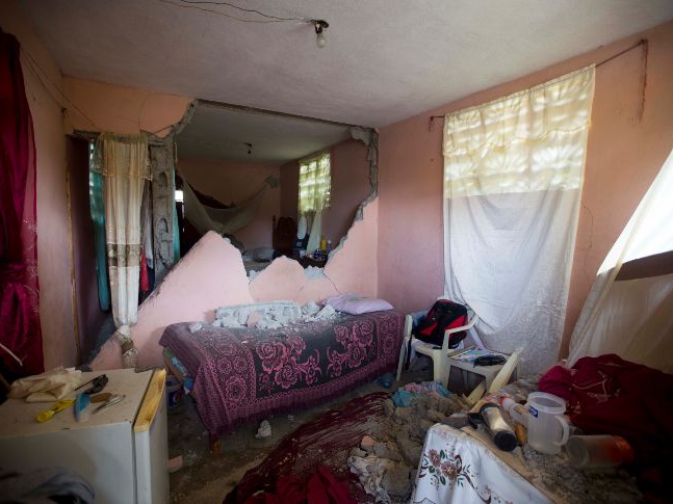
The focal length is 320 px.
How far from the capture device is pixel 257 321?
2.78 m

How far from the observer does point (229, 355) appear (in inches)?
82.4

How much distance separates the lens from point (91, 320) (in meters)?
2.70

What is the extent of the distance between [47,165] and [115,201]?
0.59 m

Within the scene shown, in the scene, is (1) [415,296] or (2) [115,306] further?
(1) [415,296]

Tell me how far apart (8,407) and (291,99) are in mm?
2666

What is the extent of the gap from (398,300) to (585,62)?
250cm

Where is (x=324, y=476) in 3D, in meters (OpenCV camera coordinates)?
(-0.06, 1.14, 1.64)

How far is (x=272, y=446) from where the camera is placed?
202 centimetres

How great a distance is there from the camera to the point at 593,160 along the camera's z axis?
2067mm

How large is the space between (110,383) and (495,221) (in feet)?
8.63

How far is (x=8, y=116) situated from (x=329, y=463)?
85.6 inches

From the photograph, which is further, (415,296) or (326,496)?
(415,296)

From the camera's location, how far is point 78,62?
84.8 inches

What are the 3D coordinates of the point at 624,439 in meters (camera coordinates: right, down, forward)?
(0.92, 0.60, 1.06)

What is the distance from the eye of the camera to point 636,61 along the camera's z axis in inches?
74.4

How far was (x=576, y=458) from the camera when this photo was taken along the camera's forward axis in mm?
1077

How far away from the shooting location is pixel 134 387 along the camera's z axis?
1258 millimetres

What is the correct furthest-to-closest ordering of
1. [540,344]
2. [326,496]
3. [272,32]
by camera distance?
[540,344]
[272,32]
[326,496]

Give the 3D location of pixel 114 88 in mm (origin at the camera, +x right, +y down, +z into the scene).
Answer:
(-1742, -1284, 2517)

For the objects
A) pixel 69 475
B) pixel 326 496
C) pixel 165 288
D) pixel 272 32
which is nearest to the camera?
pixel 69 475

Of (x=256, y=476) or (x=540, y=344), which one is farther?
(x=540, y=344)

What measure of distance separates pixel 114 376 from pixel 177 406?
4.29ft
